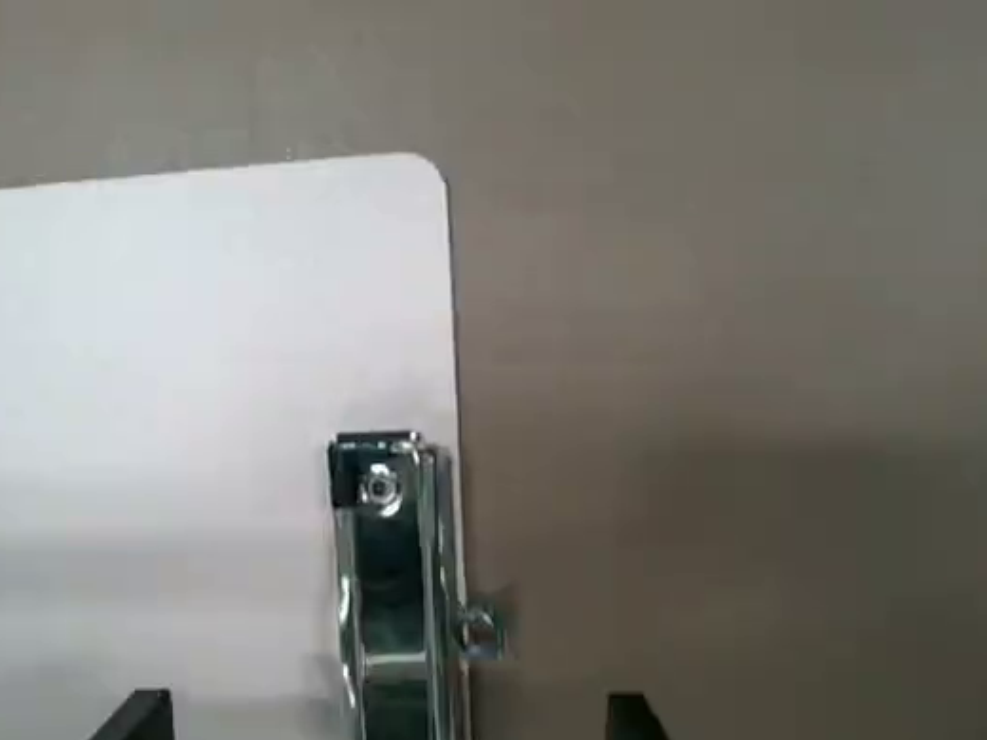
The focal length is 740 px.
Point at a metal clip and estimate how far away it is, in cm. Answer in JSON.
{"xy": [407, 634], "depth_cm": 16.8}
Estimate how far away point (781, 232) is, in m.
0.16
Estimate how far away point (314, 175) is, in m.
0.17
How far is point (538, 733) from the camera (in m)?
0.18
